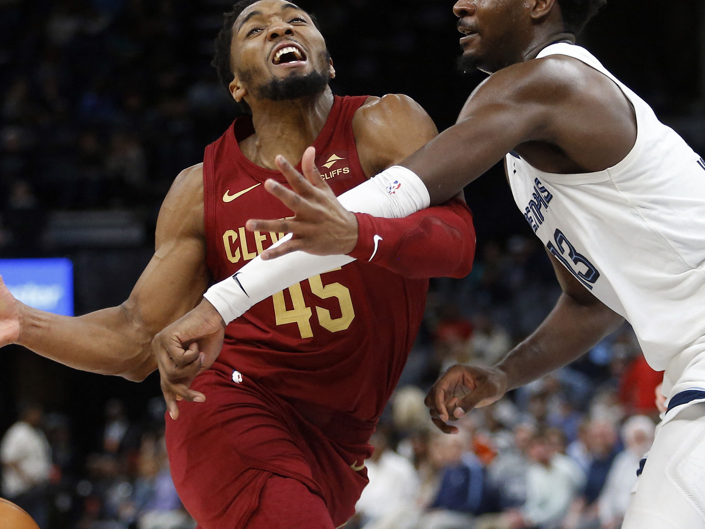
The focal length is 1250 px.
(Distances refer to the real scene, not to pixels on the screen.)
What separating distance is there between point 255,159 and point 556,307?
3.34 ft

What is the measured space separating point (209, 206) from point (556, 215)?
3.24 ft

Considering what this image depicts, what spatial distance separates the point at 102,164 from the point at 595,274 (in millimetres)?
14005

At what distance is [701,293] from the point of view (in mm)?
3142

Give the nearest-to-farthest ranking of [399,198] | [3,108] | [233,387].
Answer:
[399,198]
[233,387]
[3,108]

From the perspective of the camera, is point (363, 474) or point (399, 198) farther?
point (363, 474)

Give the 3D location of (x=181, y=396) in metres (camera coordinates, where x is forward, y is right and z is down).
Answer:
(3.00, -0.41, 0.32)

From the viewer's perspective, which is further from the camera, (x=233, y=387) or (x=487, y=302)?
(x=487, y=302)

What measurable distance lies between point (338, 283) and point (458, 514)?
824cm

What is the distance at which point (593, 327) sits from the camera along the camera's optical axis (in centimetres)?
373

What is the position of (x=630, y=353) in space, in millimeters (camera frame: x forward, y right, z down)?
(12899, 2879, 916)

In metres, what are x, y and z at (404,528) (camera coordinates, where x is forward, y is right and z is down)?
(11.54, 0.48, 2.45)

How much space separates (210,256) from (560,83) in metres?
1.16

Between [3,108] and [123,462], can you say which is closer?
[123,462]

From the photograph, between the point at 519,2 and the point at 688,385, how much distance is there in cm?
110

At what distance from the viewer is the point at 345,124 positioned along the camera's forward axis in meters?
3.60

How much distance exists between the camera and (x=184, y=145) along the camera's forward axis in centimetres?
1666

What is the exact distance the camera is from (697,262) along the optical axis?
3.14m

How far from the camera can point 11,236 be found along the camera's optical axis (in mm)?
15451

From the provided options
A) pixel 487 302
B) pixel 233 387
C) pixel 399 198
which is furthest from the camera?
pixel 487 302

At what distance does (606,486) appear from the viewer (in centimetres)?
1036

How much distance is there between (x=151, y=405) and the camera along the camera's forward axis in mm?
16348

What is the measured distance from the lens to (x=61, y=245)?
15425mm
